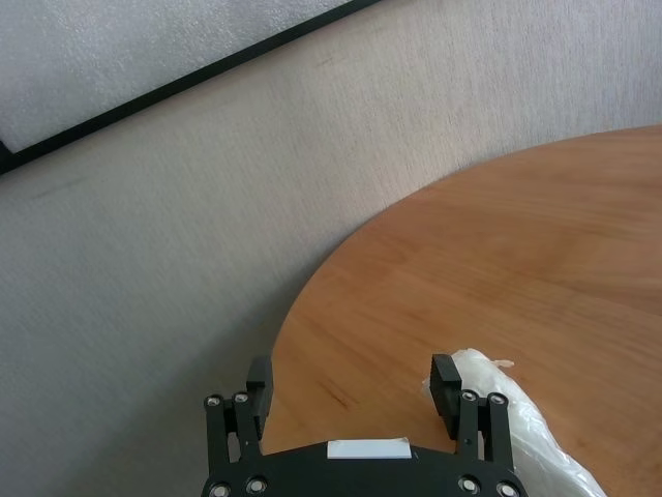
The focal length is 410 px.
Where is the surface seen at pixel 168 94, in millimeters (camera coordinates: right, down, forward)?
(-155, -155, 396)

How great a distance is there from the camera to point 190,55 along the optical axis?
39.4cm

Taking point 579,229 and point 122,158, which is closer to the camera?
point 579,229

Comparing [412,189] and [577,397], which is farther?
[412,189]

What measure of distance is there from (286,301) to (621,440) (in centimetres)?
40.3

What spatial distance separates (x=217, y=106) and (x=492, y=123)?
379mm

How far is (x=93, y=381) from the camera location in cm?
50.6

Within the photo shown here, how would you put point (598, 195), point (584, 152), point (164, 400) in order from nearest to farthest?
point (598, 195) < point (584, 152) < point (164, 400)

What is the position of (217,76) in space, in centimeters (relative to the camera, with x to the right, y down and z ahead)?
(-11.5, -18.7, 42.8)

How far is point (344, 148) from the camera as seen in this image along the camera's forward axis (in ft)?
1.671

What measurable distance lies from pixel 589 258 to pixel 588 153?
0.659 ft

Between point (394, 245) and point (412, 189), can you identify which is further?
point (412, 189)

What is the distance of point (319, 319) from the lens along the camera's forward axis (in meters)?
0.416

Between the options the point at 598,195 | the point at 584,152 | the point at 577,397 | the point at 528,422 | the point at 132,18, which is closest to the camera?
the point at 528,422

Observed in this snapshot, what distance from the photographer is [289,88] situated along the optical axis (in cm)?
46.0

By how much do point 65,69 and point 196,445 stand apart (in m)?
0.505

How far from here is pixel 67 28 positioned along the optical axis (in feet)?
1.155

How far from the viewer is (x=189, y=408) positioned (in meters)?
0.567

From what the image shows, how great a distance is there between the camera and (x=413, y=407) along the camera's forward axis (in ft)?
0.958

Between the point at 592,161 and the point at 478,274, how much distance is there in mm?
222

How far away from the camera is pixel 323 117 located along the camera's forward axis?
48.6cm

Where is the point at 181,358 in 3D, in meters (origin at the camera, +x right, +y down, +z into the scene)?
(-0.192, 0.140, 0.536)

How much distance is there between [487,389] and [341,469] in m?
0.158
